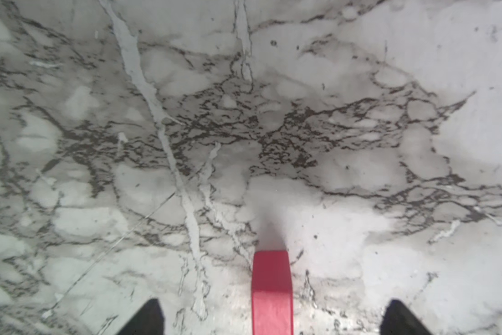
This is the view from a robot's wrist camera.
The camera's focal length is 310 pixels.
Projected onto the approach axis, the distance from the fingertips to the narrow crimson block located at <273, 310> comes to 1.1 cm.
